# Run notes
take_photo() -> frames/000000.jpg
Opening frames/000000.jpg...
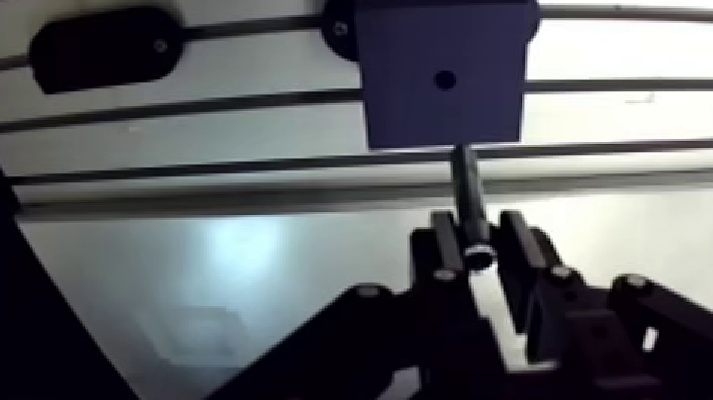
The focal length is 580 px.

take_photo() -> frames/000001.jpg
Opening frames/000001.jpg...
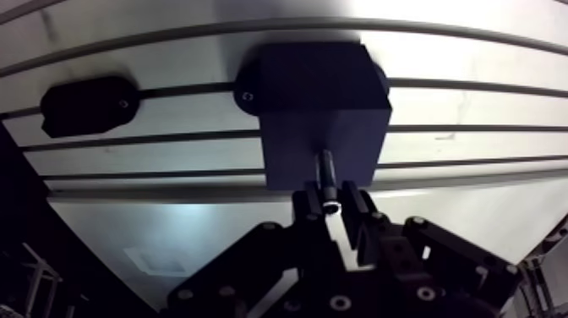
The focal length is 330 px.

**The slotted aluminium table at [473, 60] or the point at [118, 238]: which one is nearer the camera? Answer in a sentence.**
Between the slotted aluminium table at [473, 60] and the point at [118, 238], the one that comes first in depth is the slotted aluminium table at [473, 60].

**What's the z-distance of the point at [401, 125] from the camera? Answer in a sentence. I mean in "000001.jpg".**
The point at [401, 125] sits 27.8 centimeters from the camera.

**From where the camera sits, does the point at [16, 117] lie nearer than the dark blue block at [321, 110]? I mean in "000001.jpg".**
no

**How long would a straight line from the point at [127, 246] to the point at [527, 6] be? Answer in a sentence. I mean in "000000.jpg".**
Measured point to point, the point at [127, 246] and the point at [527, 6] are 33.5 centimeters apart.

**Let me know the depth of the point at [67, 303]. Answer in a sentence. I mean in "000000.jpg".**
The estimated depth of the point at [67, 303] from the camera is 49.1 centimeters.

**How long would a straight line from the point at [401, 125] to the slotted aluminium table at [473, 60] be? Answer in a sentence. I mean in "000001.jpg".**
The distance separating the point at [401, 125] and the slotted aluminium table at [473, 60] is roughly 9.1 centimeters.

